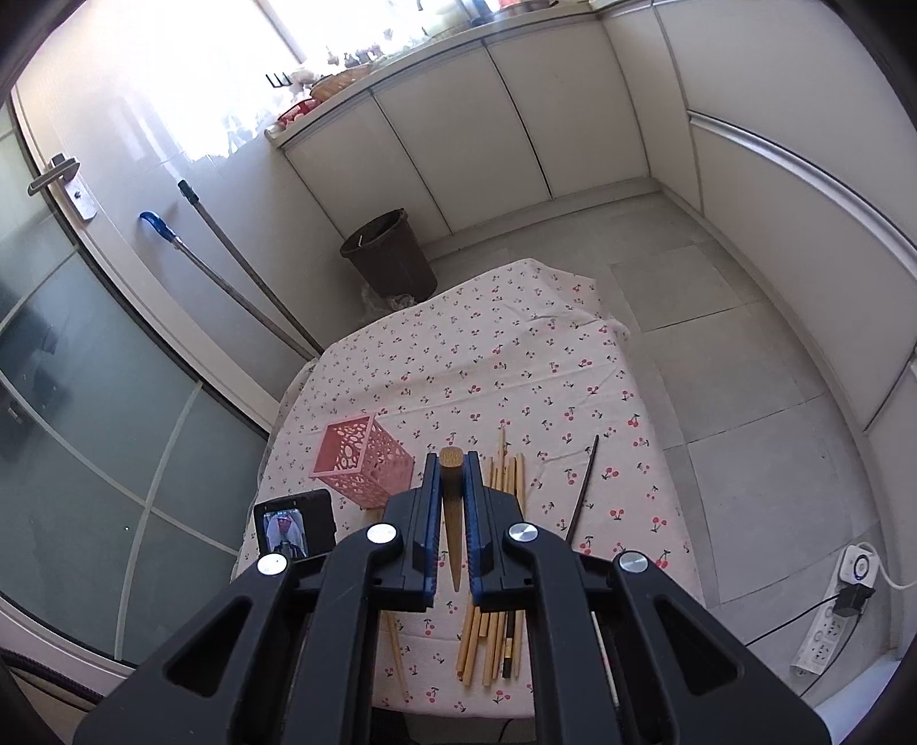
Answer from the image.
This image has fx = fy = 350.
Side to side, the width of the dark bin located at (390, 258) is about 21 cm.
Checking the dark bin located at (390, 258) against the wooden chopstick located at (452, 498), the one with less depth is the wooden chopstick.
